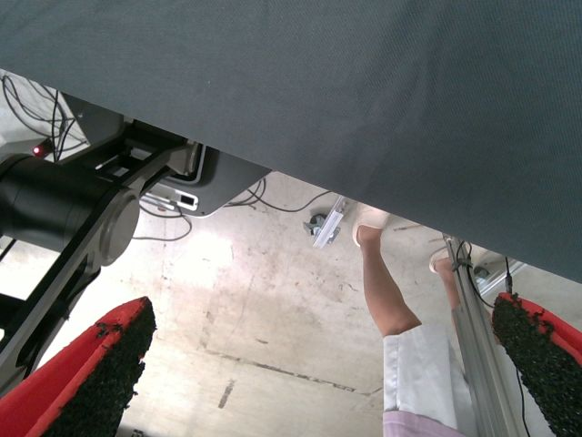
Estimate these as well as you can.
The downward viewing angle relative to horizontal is 49 deg.
